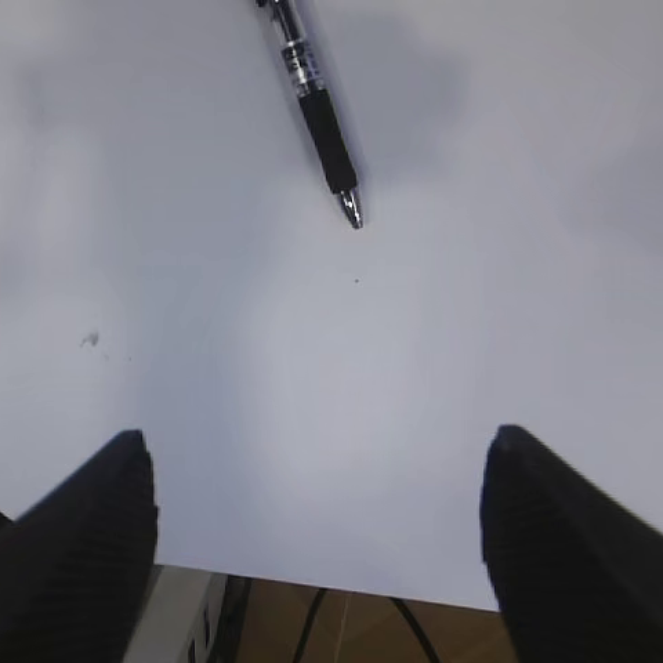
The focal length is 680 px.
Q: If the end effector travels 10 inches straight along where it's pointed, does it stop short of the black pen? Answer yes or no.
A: no
